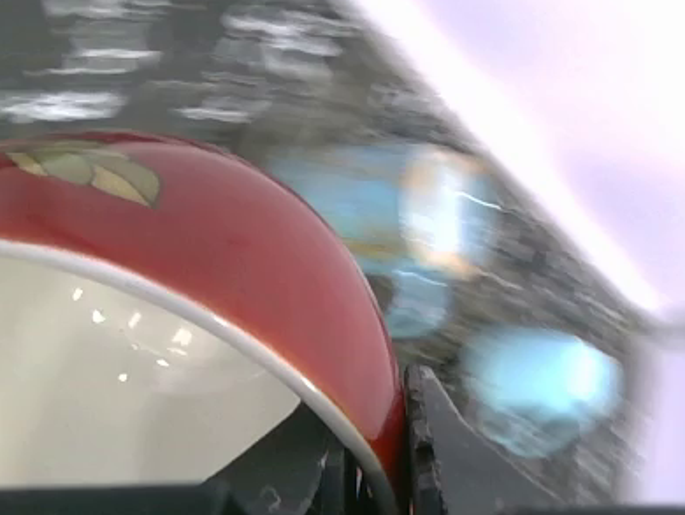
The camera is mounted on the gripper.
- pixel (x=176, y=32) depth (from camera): 20.7 inches
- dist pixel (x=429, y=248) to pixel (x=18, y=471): 11.9 inches
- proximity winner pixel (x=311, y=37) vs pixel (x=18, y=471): pixel (x=18, y=471)
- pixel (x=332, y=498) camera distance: 3.2 inches
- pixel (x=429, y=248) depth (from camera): 17.0 inches
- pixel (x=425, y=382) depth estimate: 4.8 inches
